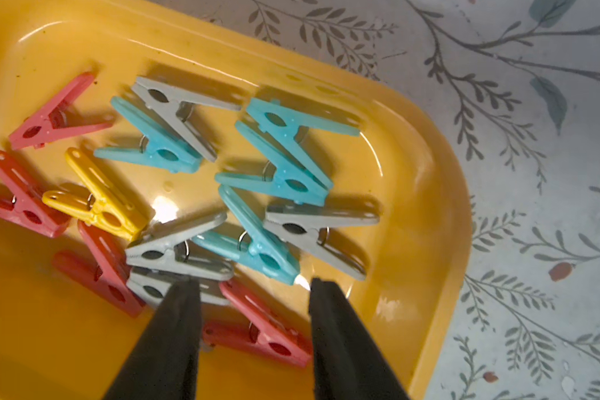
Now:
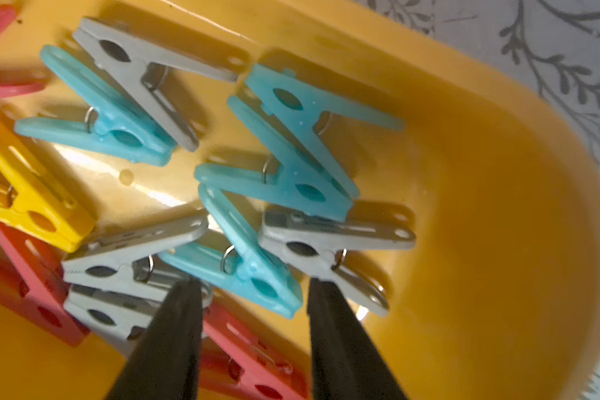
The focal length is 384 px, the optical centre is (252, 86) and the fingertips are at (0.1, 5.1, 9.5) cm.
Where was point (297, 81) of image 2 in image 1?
[281, 106]
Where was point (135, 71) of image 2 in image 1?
[172, 108]
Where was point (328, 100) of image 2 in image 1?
[303, 118]
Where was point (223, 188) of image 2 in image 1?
[235, 186]
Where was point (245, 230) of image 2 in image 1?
[252, 217]
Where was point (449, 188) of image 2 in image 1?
[397, 176]
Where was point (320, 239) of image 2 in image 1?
[307, 219]
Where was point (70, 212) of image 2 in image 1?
[130, 212]
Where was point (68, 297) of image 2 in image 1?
[130, 276]
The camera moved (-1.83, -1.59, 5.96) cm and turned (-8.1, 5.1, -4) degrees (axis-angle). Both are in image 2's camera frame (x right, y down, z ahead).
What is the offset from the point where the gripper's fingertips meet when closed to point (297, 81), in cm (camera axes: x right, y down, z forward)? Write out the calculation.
Same point in image 1: (281, 106)
Lens distortion: small
With the camera's turn undone = (281, 106) rotated by (8.1, -5.1, 4) degrees = (247, 52)
Disparity in x = 247 - 297 = -50 px
Pixels from centre = 247 - 252 = -5 px
Depth = (focal length × move right - pixels from centre × move ahead) / disparity = (384 × (-1.83) - (-5) × 5.96) / (-50) = (-702.72 - (-29.8)) / (-50) = -672.92 / (-50) = 13.5 cm
Right of the camera = (x - centre x) × depth / focal length = (297 - 252) × 13.5 / 384 = 1.6 cm
Down from the camera = (y - centre y) × depth / focal length = (81 - 86) × 13.5 / 384 = -0.2 cm
Offset = (right, down, depth) - fingertips = (1.6, -0.2, 13.5) - (0.1, 5.1, 9.5) = (1.5, -5.3, 4.0) cm
Between the fingers? no
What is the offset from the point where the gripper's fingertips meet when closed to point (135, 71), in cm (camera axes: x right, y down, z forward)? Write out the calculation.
Same point in image 1: (172, 108)
Lens distortion: small, but non-square pixels can throw off triangulation
Depth by eye ≈ 13.2 cm
Right of the camera = (x - centre x) × depth / focal length = (135 - 252) × 13.2 / 384 = -4.0 cm
Down from the camera = (y - centre y) × depth / focal length = (71 - 86) × 13.2 / 384 = -0.5 cm
Offset = (right, down, depth) - fingertips = (-4.0, -0.5, 13.2) - (0.1, 5.1, 9.5) = (-4.1, -5.6, 3.7) cm
Between the fingers? no
